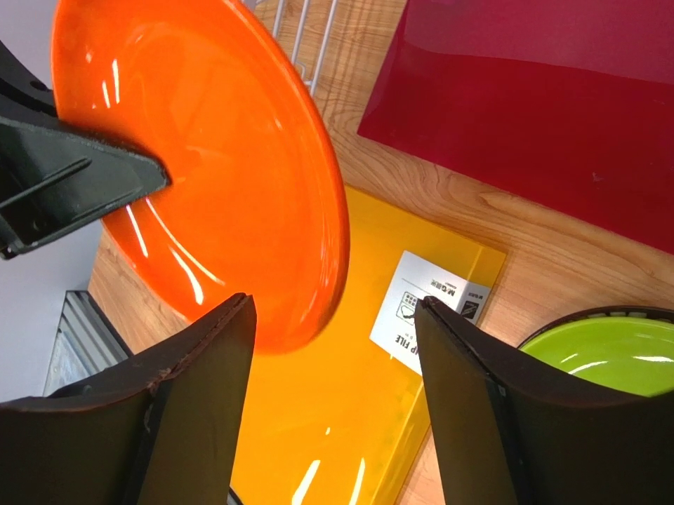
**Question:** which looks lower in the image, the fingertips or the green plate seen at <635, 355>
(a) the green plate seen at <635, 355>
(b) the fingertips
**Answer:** a

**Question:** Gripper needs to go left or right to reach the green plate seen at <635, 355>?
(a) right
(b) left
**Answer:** a

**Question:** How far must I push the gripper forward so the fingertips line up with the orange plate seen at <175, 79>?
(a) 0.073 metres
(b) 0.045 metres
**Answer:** a

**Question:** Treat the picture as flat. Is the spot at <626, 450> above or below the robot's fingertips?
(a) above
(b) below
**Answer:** b

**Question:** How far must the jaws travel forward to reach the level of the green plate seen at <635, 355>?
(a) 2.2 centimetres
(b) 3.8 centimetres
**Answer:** a

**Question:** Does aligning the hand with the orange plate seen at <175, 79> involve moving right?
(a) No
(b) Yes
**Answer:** a

